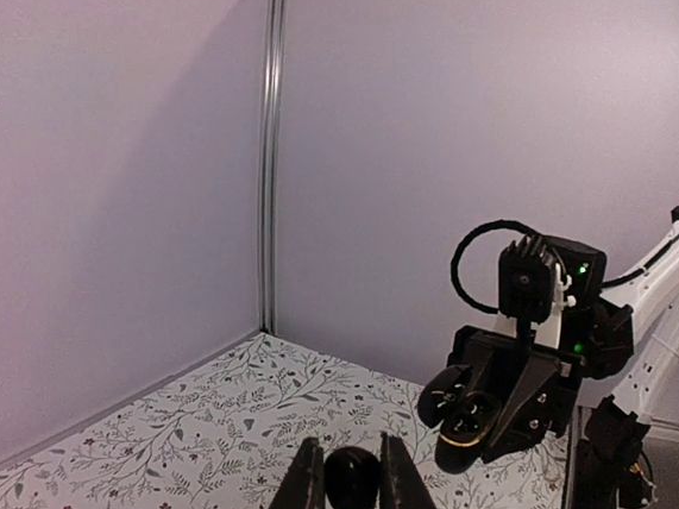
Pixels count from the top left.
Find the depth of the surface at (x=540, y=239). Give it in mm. 229 mm or so.
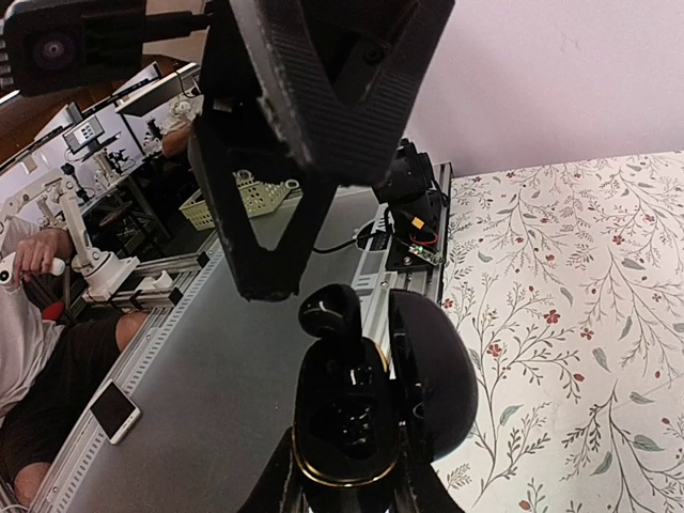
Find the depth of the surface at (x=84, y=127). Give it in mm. 2701 mm or so.
